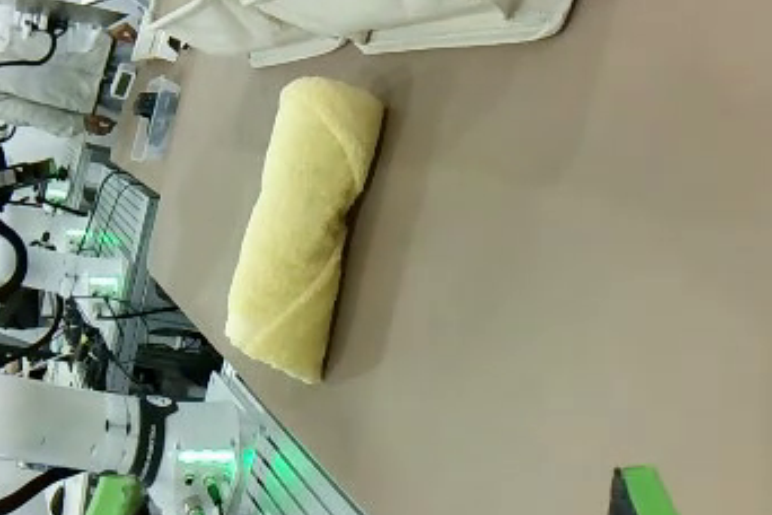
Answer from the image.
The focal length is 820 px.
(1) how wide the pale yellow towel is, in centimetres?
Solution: About 7.2 centimeters
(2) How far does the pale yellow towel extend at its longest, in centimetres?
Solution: About 21.2 centimeters
